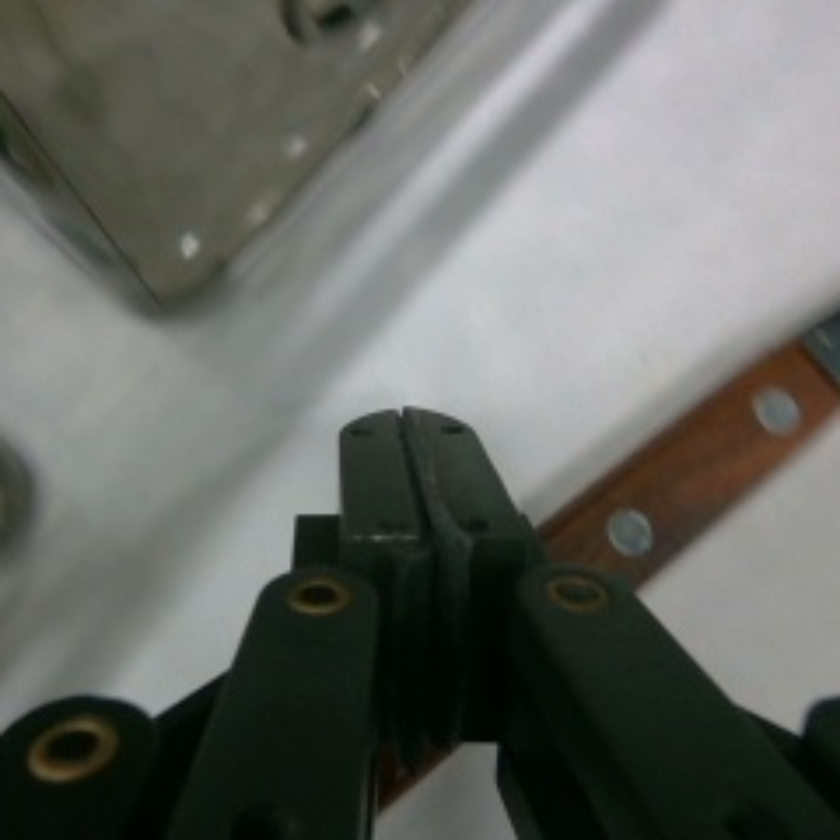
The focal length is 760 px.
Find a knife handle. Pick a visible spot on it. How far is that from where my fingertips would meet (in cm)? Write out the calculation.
Where the fingertips would meet: pixel (403, 470), depth: about 11.4 cm
Knife handle: pixel (642, 516), depth: about 9.5 cm
Forward = object depth - fingertip depth = 9.5 - 11.4 = -1.9 cm
Right of the fingertips: about 2.8 cm
Down from the fingertips: about 0.4 cm
Straight-line distance = sqrt(forward^2 + right^2 + down^2) = sqrt((-1.9)^2 + 2.8^2 + 0.4^2) = 3.4 cm
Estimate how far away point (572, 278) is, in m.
0.12
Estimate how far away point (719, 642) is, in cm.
10.7
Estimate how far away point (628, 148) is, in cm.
12.3
